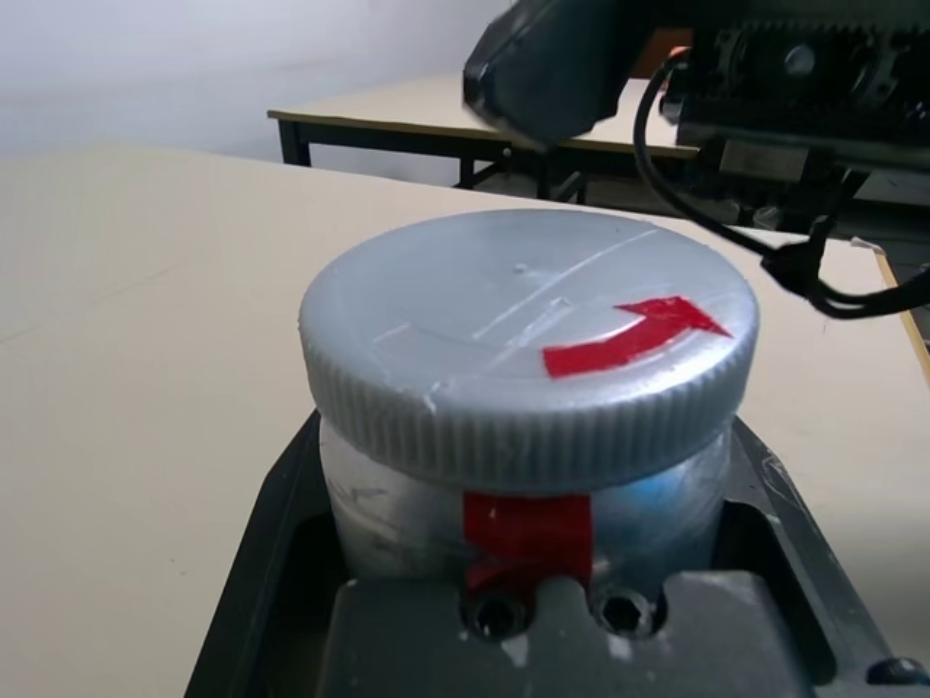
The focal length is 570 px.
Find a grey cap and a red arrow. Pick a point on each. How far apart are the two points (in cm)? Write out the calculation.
Grey cap: pixel (531, 349), depth ≈ 6.4 cm
Red arrow: pixel (673, 316), depth ≈ 7.0 cm
Difference across the image ≈ 1.8 cm
Depth difference = 7.0 - 6.4 = 0.6 cm
Distance = sqrt(difference across the image^2 + depth difference^2) = sqrt(1.8^2 + 0.6^2) = 1.9 cm
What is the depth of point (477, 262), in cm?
8.3
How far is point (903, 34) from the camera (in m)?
0.12
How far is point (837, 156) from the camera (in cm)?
13.6
